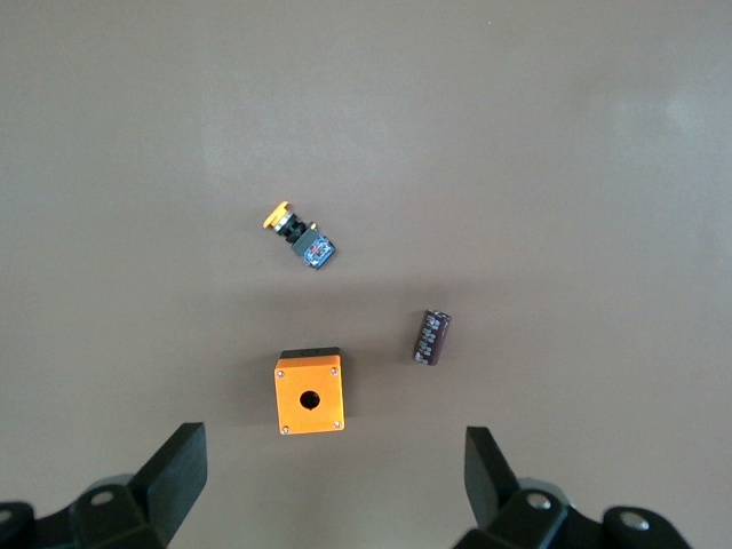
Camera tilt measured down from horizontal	80°
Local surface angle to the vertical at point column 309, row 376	86°
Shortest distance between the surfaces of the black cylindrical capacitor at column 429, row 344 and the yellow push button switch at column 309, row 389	90 millimeters
